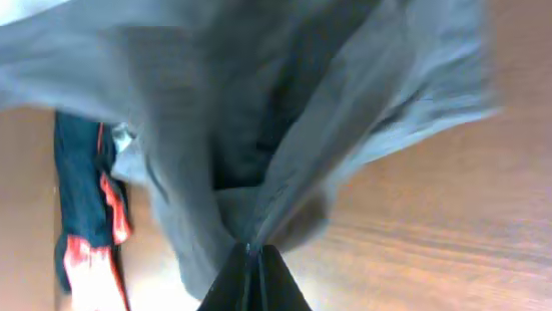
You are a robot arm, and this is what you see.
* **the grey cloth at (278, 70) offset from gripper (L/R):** Right 2.5 centimetres
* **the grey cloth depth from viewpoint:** 35.4 centimetres
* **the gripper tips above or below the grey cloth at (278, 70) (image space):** Below
